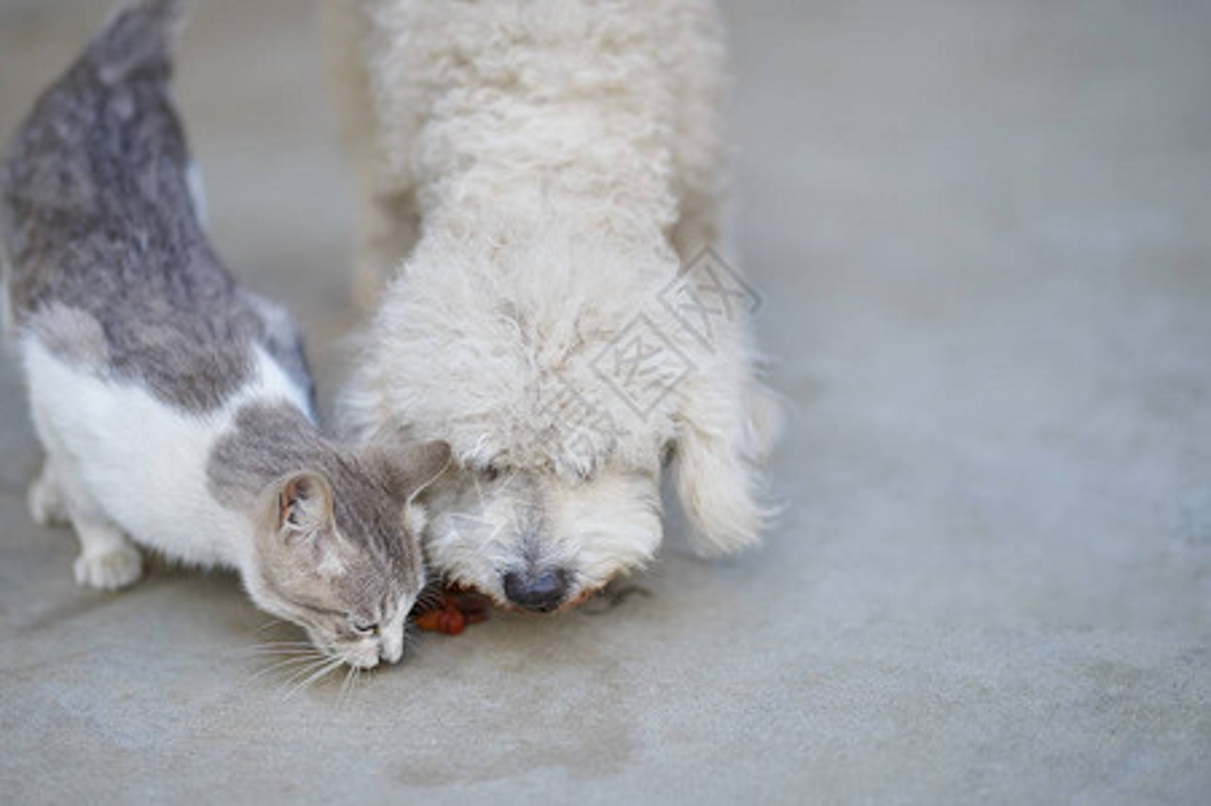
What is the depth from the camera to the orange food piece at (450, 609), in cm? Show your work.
Opposite edges: (412, 615), (486, 615)
Physical size parallel to the image plane ≈ 15.8 cm
Apparent size = 486 − 412 = 74 px
Focal length ≈ 1340 px
Distance from the camera = focal length × physical size / apparent size = 1340 × 15.8 / 74 = 286.1 cm
